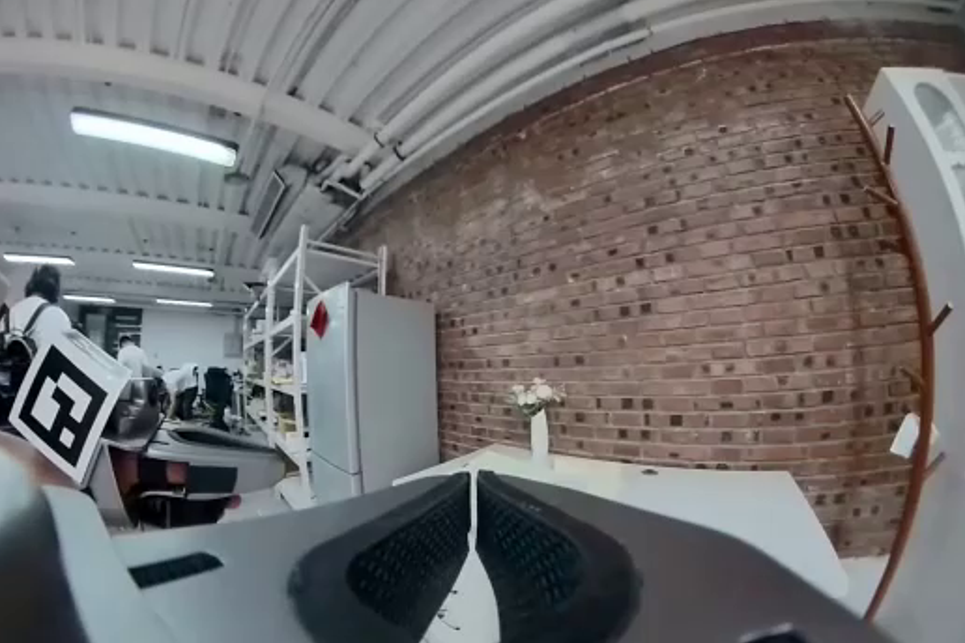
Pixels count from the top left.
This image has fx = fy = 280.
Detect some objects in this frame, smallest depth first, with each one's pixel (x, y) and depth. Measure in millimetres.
- white flower vase: [541, 455]; 1107 mm
- silver refrigerator: [373, 391]; 1212 mm
- white metal shelving rack: [277, 320]; 2492 mm

